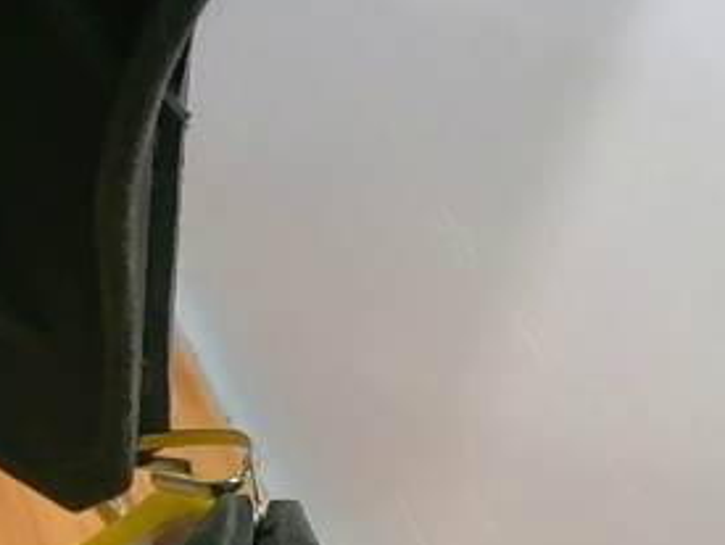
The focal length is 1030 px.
Input: Is the distance from the camera to the spot at pixel (64, 530) smaller than the distance from the camera to the spot at pixel (93, 82)?
Output: no
Input: Of the spot at pixel (1, 9) and the spot at pixel (560, 464), which sits deeper in the scene?
Output: the spot at pixel (560, 464)
Input: Looking at this photo, what's the depth of the spot at pixel (246, 96)?
Output: approximately 34.2 inches
